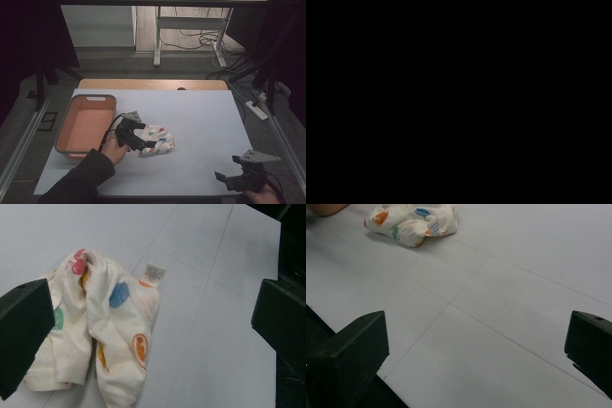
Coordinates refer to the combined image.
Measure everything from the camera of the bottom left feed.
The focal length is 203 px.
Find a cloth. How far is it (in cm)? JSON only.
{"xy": [101, 333], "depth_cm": 16.4}
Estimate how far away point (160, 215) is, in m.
0.320
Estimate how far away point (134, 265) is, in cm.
25.2
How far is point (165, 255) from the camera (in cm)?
27.6
